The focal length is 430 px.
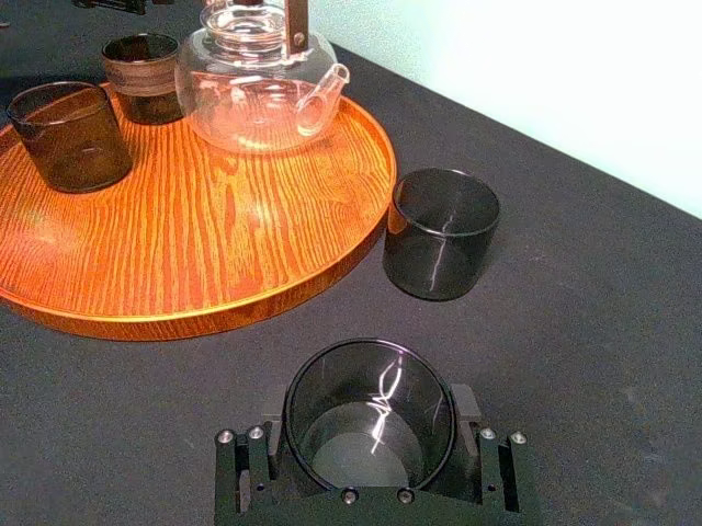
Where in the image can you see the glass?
(373, 438)

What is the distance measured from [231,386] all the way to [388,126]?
301 mm

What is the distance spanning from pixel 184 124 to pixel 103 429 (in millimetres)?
293

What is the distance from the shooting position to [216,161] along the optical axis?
364 millimetres

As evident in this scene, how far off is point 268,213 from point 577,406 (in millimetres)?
234

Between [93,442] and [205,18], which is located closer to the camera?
[93,442]

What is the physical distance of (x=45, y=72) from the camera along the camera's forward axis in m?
0.479

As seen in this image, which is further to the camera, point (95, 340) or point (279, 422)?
point (95, 340)

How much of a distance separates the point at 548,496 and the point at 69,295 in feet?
0.929

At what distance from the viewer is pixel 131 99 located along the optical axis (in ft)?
1.247

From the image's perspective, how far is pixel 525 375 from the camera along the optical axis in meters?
0.240

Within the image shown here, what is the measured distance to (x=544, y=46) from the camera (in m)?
0.383

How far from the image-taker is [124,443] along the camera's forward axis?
0.205 meters

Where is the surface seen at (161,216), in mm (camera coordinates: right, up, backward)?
(-139, 39, -313)

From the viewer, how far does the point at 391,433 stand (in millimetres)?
196

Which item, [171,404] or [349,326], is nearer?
[171,404]

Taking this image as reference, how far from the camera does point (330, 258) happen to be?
290 mm

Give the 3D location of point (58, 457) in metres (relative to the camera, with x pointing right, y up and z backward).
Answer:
(-0.138, -0.088, -0.200)
